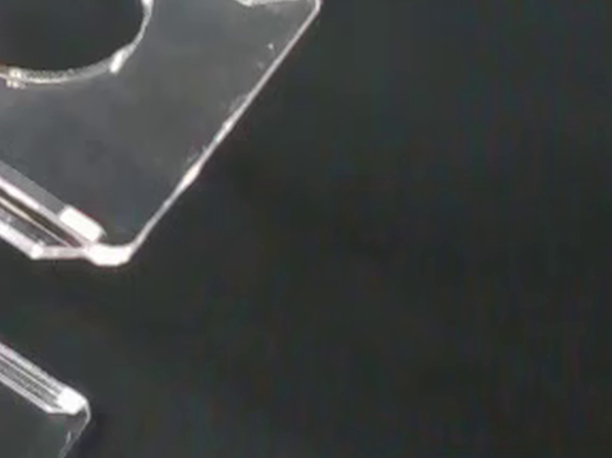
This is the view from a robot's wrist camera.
[request] Camera-to-spot at (408,18) range (centimeters)? Round it. Just the number.
[reply] 54
[request] Is the spot at (482,120) nearer the camera than the funnel stand at (120,71), or is it the reverse?
[reply] funnel stand at (120,71)
[request] Given the spot at (478,5) and the spot at (378,416), return the one farther from the camera.
[reply] spot at (478,5)
[request] Work out how far the spot at (327,190) is from the camera's viewpoint. Use centimeters. Round it. Just the number.
[reply] 46
[request] Based on this photo, what's the distance between the funnel stand at (120,71) and the spot at (408,18) (centimeters)? Round it. Just the number.
[reply] 35
[request] What distance separates the spot at (433,180) from the camera (centimeters)? Round it. Just the number.
[reply] 49
